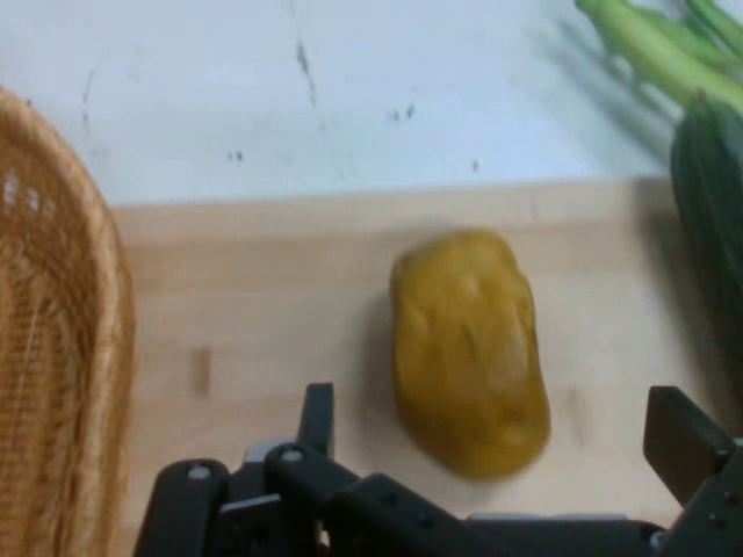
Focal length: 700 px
Tell me how long the yellow-brown potato at column 471, row 347 is, end to end. In cm, please. around 8.9 cm
How wide is the yellow-brown potato at column 471, row 347 where the fingers would close on it, in cm? That'd be about 5.0 cm.
What distance separates the yellow-brown potato at column 471, row 347 from the camera, in cm? 23.7 cm, roughly.
